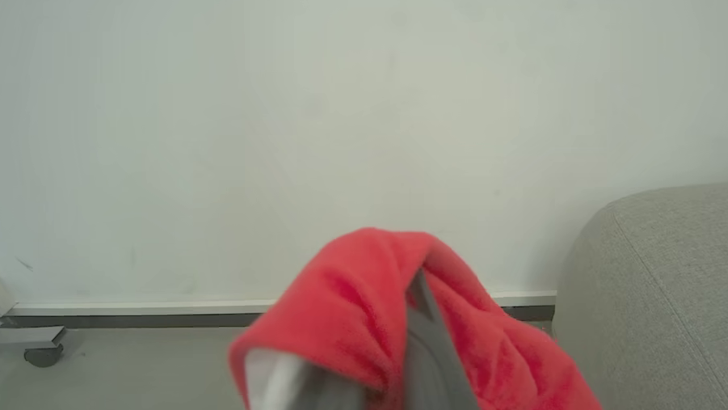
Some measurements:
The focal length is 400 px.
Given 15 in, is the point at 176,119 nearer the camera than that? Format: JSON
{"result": false}

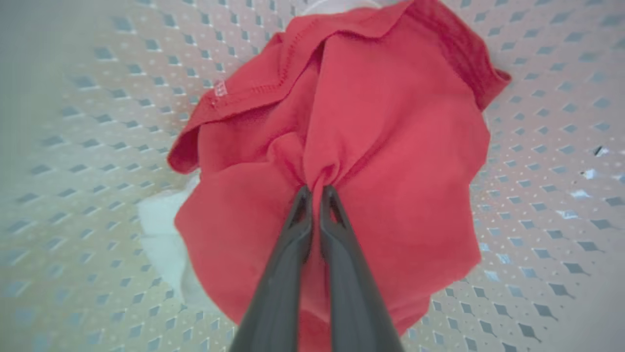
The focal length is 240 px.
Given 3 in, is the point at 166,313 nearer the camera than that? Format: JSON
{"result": false}

